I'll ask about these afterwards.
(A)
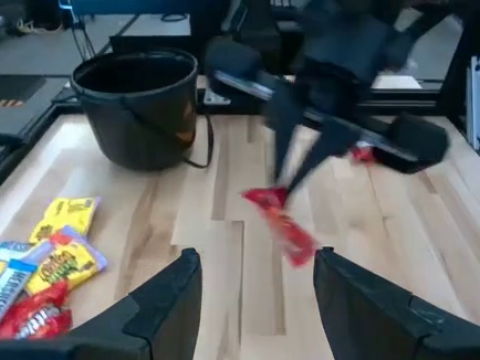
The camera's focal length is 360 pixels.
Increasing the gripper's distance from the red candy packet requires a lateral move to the right.
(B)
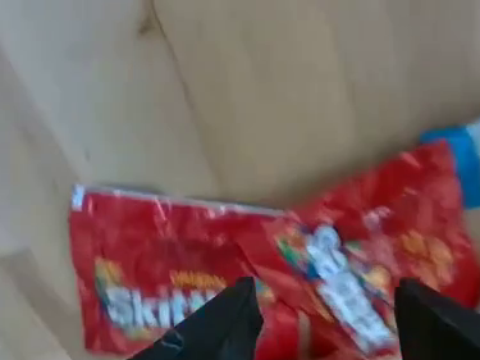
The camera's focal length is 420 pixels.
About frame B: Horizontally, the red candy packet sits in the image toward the right.
